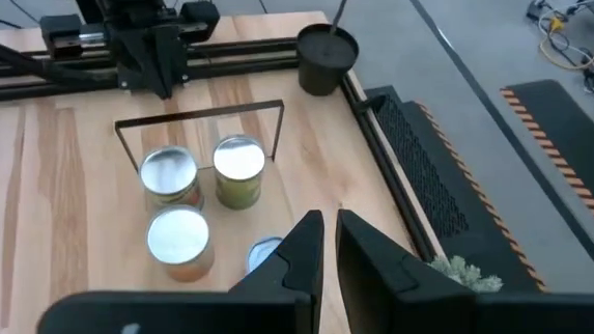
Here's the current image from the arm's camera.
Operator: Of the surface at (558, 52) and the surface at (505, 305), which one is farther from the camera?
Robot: the surface at (558, 52)
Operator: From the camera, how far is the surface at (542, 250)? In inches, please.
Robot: 62.8 inches
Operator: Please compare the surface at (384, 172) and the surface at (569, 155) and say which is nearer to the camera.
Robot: the surface at (384, 172)
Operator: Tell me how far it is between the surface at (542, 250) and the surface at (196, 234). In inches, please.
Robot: 72.3 inches
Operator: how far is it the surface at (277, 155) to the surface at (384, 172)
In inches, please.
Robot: 7.9 inches
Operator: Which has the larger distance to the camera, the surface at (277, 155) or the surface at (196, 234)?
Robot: the surface at (277, 155)
